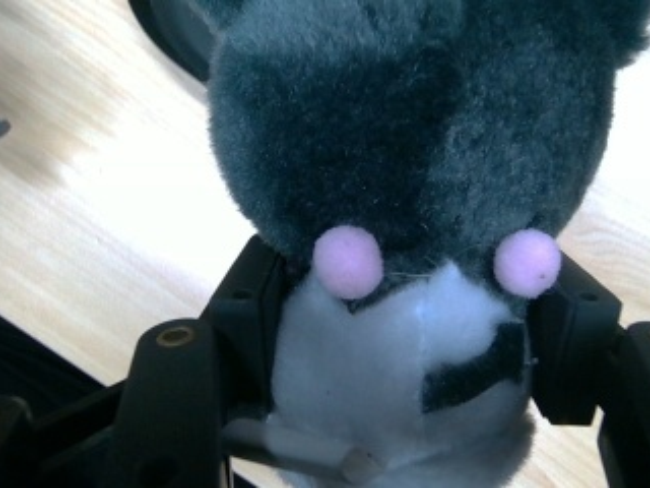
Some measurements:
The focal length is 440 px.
Depth of the surface at column 283, row 417 from the viewer? Measure in m. Round it.
=> 0.07 m.
Is the surface at column 248, row 190 nearer to the camera than the surface at column 626, row 269, or the other way round?
=> The surface at column 248, row 190.
Can you tell if the surface at column 638, row 236 is closer to the camera than the surface at column 3, row 381? (Y/N)
=> Y.
Estimate the camera's range to the surface at column 551, row 348. Measure in m. Round it.
=> 0.07 m.
